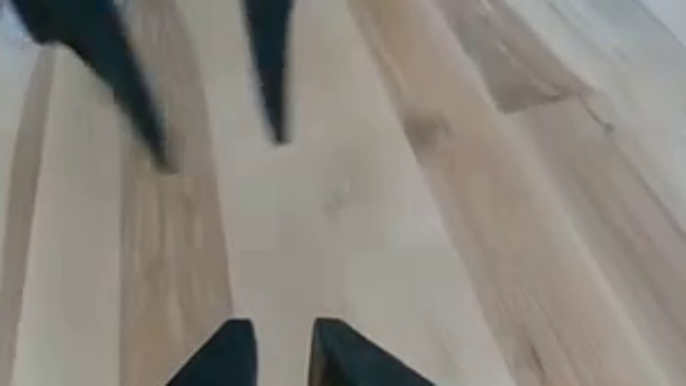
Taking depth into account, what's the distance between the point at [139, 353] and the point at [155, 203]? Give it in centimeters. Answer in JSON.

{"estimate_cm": 8.4}

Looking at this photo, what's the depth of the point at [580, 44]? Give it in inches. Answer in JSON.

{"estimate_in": 15.0}

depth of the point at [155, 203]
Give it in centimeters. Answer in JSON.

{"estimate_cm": 33.1}

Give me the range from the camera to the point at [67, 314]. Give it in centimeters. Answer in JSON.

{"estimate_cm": 28.6}

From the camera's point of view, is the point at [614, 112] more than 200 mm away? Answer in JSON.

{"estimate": true}

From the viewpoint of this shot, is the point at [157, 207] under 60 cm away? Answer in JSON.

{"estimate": true}

